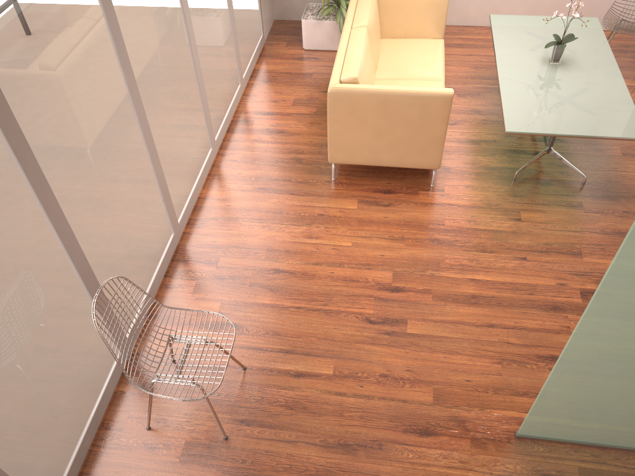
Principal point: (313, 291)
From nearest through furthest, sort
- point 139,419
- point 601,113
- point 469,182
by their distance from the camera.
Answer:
point 139,419
point 601,113
point 469,182

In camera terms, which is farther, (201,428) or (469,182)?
(469,182)

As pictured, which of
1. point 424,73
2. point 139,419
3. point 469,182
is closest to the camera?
point 139,419

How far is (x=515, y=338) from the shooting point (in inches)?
132

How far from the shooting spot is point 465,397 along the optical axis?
122 inches

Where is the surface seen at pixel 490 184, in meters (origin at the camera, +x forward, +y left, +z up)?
(4.29, -1.39, 0.84)

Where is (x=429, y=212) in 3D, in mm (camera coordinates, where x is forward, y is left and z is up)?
(4109, -871, 592)

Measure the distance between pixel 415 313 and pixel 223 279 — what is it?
131 cm

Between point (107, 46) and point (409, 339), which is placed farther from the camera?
point (409, 339)

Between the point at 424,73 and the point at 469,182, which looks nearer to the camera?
the point at 469,182

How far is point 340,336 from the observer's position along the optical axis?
340cm

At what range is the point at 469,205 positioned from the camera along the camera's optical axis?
13.6ft

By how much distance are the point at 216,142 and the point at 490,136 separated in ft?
7.68

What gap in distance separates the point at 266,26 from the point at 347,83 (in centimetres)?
274

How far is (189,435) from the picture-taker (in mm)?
3003

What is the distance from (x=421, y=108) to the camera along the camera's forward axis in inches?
149

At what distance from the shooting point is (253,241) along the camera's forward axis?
13.0ft

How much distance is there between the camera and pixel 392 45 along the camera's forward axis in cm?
497

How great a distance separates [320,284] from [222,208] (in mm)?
1092

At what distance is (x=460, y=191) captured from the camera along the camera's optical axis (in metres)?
4.25

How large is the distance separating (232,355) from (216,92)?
2.37 m

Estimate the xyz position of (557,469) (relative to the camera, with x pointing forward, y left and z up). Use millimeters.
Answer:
(2811, -1254, -916)

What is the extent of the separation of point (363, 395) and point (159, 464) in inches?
46.0
